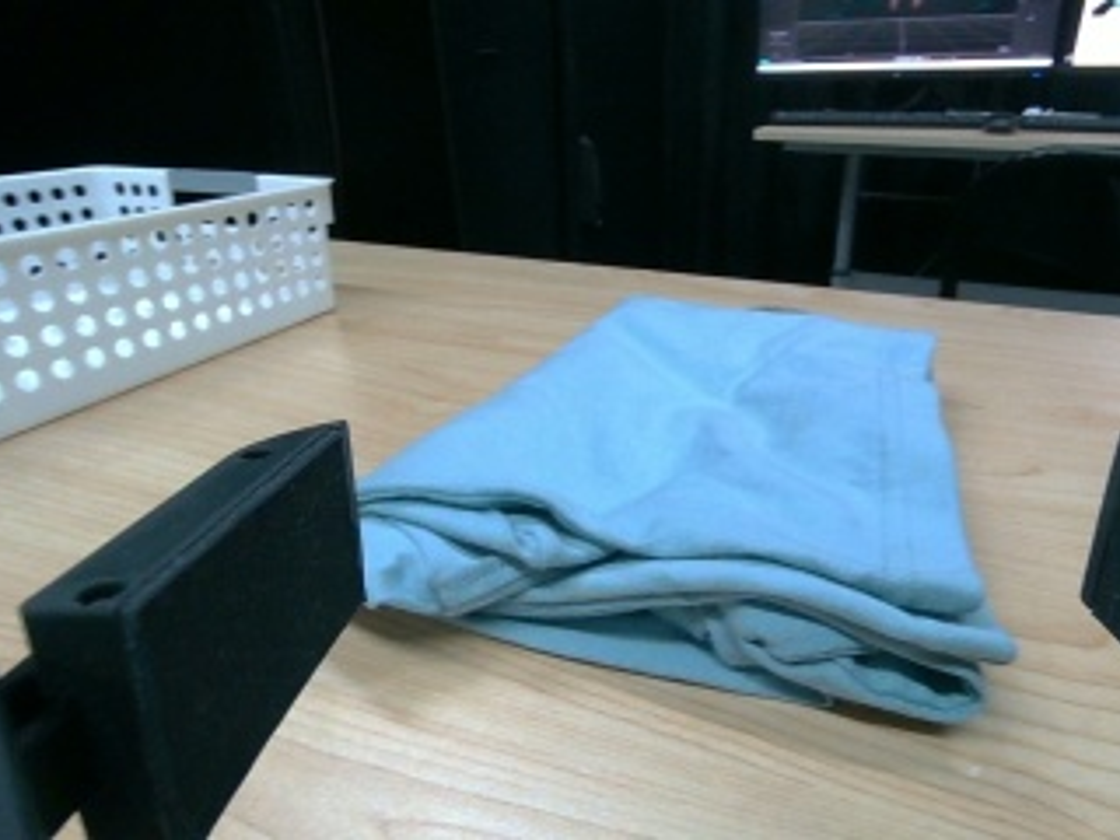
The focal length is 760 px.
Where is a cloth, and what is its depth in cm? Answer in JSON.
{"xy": [726, 491], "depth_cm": 22.2}
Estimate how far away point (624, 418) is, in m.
0.28
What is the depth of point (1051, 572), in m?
0.24
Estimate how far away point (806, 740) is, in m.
0.18
